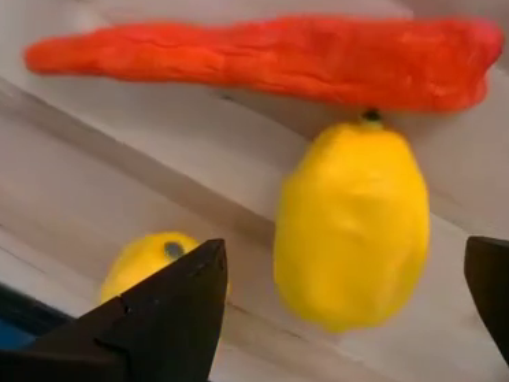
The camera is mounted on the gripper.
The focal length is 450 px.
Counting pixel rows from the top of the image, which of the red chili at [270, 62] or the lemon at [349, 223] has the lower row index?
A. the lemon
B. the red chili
B
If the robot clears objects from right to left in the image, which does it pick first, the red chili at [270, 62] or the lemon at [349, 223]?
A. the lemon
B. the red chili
A
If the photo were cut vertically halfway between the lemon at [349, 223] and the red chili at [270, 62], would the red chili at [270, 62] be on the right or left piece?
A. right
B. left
B
